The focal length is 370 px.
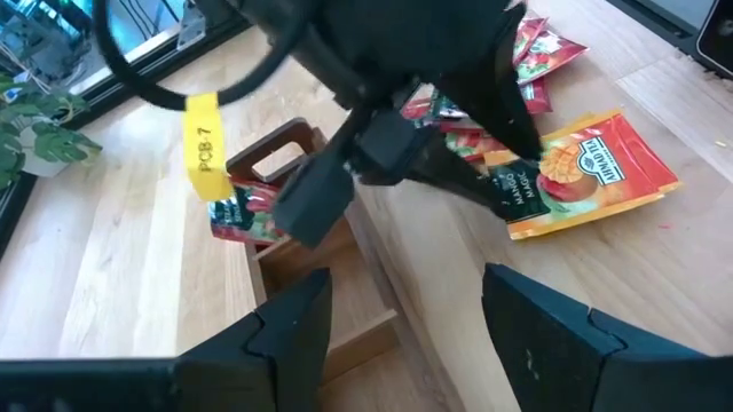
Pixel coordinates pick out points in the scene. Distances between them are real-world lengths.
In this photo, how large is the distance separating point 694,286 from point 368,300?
0.17 meters

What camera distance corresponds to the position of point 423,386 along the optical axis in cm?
20.3

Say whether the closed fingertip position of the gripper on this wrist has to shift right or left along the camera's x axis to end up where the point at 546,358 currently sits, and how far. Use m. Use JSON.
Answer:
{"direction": "right", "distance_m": 0.025}

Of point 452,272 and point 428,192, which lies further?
point 428,192

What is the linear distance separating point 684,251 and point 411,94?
16.0cm

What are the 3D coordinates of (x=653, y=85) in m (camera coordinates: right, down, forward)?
(0.186, -0.082, 0.241)

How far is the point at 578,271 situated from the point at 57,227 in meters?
0.56

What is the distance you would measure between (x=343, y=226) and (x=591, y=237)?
0.486 ft

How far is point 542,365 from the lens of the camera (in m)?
0.08

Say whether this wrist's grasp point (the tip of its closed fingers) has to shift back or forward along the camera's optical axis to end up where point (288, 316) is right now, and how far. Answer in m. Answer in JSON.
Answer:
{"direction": "back", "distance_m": 0.037}

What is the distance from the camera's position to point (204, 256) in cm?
32.3

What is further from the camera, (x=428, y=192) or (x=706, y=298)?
(x=428, y=192)

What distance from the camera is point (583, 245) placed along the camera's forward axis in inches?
8.19

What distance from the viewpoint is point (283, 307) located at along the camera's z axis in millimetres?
77

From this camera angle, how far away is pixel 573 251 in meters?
0.21

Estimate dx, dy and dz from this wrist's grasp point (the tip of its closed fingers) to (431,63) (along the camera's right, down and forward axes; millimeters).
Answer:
(13, -75, 32)

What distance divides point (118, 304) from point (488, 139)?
0.35 meters

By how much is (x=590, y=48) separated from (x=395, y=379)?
273mm

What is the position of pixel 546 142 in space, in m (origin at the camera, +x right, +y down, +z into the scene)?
(0.110, -0.042, 0.229)

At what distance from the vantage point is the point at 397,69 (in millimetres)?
147

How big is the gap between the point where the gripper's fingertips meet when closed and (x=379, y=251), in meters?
0.15

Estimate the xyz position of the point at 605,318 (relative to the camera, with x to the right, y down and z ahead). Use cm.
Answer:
(4.5, 2.1, 7.0)

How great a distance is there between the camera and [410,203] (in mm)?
268

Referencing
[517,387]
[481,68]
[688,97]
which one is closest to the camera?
[517,387]

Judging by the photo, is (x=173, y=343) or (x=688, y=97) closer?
(x=688, y=97)

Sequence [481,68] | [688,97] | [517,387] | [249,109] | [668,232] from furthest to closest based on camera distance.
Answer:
[249,109], [688,97], [668,232], [481,68], [517,387]

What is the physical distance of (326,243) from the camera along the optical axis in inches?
9.83
